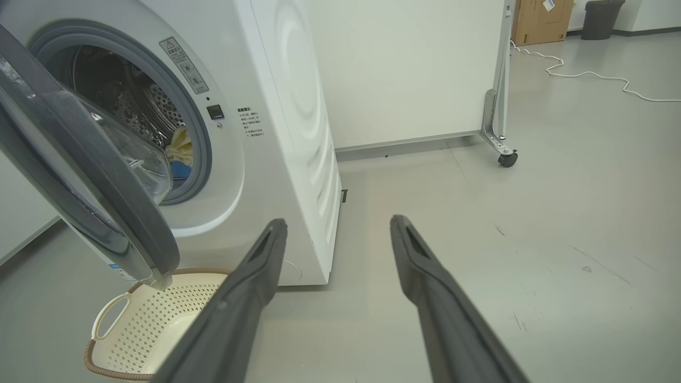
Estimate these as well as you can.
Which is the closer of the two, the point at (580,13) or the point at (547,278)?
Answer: point at (547,278)
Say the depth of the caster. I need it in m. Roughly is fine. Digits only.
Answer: 0.92
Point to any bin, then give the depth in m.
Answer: (599,18), 2.25 meters
